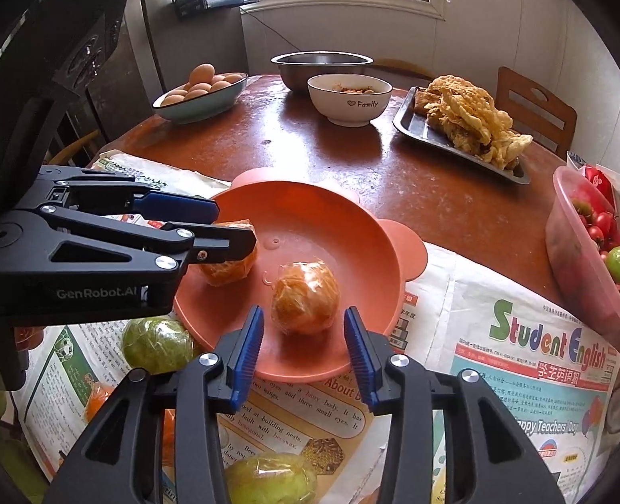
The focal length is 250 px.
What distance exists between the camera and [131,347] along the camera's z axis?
0.100 m

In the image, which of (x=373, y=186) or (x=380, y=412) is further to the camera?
(x=373, y=186)

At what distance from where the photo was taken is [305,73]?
319 mm

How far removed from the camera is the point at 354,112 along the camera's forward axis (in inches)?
10.25

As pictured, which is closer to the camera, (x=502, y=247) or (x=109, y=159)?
(x=502, y=247)

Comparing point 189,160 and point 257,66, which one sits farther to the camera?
point 257,66

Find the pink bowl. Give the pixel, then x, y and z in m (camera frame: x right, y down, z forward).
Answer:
(390, 269), at (0.048, 0.010, 0.140)

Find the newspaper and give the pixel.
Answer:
[506, 349]

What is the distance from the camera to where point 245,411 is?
114mm

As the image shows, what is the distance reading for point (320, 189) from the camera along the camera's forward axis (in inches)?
7.03

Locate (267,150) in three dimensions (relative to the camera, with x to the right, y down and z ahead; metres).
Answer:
(-0.048, -0.118, 0.266)

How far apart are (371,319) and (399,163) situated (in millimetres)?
188

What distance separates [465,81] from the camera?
238 mm

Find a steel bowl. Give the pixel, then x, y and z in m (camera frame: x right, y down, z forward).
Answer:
(322, 67), at (0.021, -0.286, 0.302)

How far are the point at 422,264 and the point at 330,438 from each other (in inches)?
4.49

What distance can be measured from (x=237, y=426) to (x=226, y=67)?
1195 mm

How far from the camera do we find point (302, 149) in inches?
10.41

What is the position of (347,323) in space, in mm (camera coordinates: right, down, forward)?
(18, 34, 113)

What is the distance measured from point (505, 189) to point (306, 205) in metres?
0.251

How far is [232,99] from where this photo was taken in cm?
34.9
